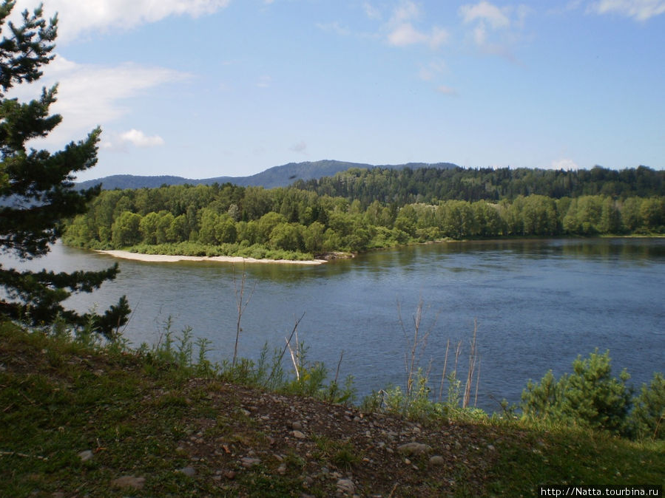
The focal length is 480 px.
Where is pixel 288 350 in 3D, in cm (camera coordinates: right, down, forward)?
(-195, 448, 2112)

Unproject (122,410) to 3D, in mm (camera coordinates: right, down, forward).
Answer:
(-1954, 1504, 4460)

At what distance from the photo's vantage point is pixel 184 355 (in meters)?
6.29

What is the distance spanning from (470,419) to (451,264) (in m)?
52.1

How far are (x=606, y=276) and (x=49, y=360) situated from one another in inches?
1871

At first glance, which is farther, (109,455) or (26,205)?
(26,205)

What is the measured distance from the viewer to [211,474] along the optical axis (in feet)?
12.3

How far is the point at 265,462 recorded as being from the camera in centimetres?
401

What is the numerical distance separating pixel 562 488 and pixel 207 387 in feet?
11.8

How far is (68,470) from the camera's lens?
11.8 feet

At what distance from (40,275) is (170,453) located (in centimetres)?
952

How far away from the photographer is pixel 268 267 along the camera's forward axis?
58432mm

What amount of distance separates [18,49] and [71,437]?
1012 cm

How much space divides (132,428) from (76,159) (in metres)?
8.36

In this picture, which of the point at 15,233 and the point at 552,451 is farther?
the point at 15,233

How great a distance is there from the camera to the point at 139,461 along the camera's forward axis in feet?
12.4

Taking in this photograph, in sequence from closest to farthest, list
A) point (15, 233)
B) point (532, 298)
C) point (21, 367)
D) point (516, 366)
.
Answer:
point (21, 367) → point (15, 233) → point (516, 366) → point (532, 298)

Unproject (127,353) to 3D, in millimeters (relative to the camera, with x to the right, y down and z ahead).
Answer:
(-2557, 1306, 5983)

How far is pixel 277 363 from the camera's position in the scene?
6.67 m

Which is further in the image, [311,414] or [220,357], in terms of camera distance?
[220,357]

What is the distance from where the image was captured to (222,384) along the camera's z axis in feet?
18.0

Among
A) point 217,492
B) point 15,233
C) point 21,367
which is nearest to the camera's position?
point 217,492

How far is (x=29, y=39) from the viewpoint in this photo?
10.6 meters
